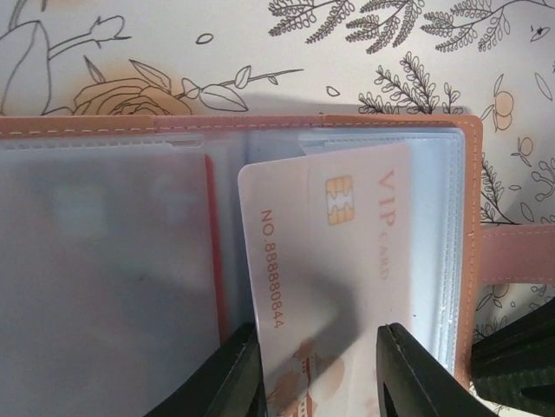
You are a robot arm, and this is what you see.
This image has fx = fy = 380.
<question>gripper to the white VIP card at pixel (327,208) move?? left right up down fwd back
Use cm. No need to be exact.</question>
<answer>0 to the right, 3 up, 1 forward</answer>
